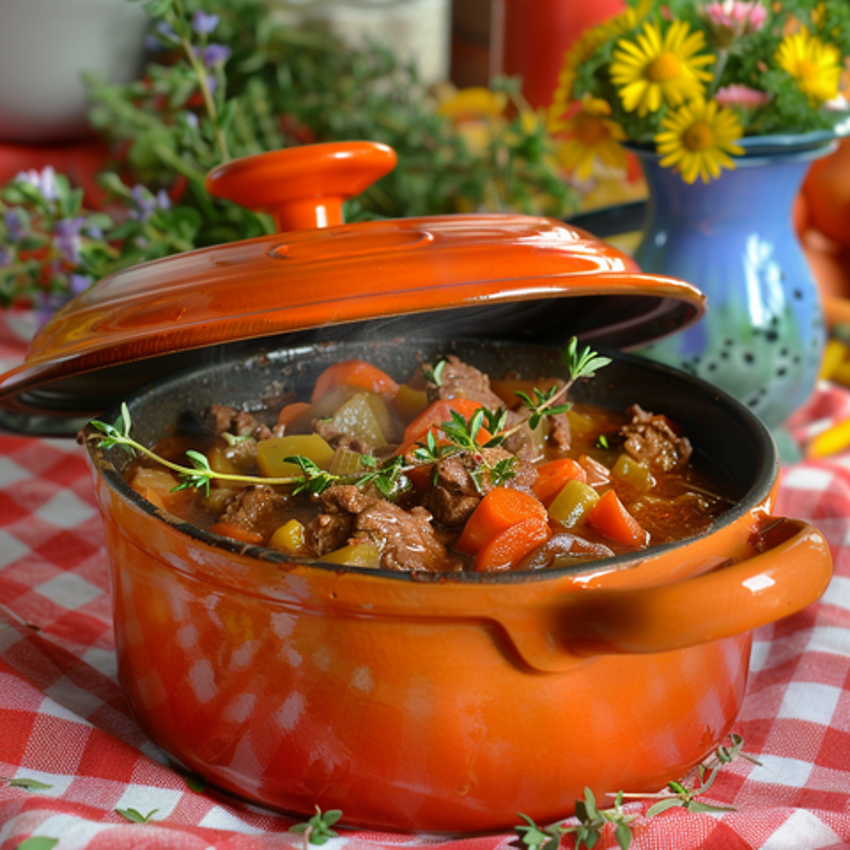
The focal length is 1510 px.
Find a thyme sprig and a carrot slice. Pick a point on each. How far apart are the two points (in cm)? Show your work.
Thyme sprig: pixel (395, 464), depth ≈ 44.6 cm
Carrot slice: pixel (498, 517), depth ≈ 43.8 cm
Gap in the image plane ≈ 3.4 cm
Depth gap = 44.6 - 43.8 = 0.8 cm
Straight-line distance = √(gap in the image plane² + depth gap²) = √(3.4² + 0.8²) = 3.5 cm
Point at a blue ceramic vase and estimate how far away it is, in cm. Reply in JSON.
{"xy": [739, 273], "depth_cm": 62.9}
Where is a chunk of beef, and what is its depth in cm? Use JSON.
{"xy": [383, 530], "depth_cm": 43.3}
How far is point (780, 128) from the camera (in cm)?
60.8
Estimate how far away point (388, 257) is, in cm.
44.3
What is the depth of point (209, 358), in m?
0.545
